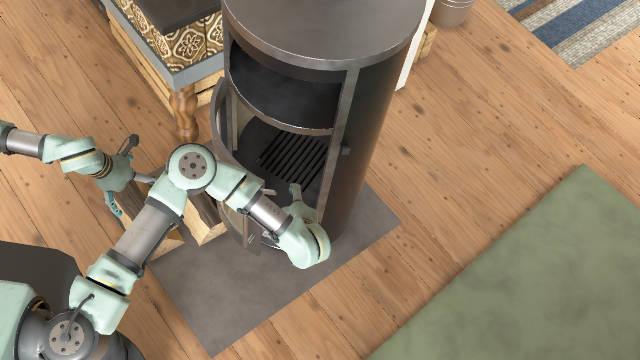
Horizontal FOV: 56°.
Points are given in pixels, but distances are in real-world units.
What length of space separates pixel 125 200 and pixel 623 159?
6.917ft

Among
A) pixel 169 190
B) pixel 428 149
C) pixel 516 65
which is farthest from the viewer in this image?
pixel 516 65

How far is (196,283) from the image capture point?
2.142 metres

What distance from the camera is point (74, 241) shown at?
7.133 ft

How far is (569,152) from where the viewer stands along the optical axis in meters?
2.634

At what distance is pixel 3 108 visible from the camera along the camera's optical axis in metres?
2.427

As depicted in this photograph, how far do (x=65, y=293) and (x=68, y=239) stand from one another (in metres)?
1.034

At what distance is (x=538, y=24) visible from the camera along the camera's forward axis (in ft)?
9.918

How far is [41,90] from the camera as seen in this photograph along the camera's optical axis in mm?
2492

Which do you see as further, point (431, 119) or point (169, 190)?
point (431, 119)

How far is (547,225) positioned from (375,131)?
1.061 meters

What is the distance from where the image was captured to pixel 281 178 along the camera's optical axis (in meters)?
2.158

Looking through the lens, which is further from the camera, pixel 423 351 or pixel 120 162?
pixel 423 351

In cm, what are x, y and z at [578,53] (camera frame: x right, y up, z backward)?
(127.8, 62.5, -294.9)

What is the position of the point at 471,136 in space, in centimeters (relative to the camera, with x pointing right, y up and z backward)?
(66.5, 19.1, -261.9)

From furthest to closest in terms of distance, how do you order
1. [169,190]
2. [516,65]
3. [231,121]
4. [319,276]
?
[516,65] > [319,276] > [231,121] > [169,190]

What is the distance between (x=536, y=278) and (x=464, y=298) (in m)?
0.306

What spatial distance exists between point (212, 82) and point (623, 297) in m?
1.817

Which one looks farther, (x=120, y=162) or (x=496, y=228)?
(x=496, y=228)

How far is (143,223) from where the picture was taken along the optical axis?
3.603 feet

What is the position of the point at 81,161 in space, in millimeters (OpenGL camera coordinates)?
(-489, 38, -1223)

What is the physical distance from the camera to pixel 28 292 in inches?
40.18

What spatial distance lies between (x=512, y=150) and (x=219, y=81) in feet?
4.902
